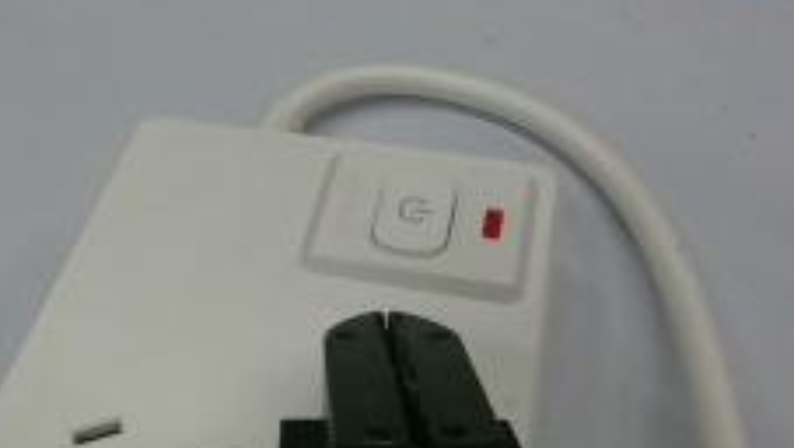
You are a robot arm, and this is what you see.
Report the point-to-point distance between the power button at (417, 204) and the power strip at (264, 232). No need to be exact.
3 cm

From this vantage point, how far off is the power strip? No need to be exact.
14 cm

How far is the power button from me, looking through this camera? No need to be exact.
13 cm

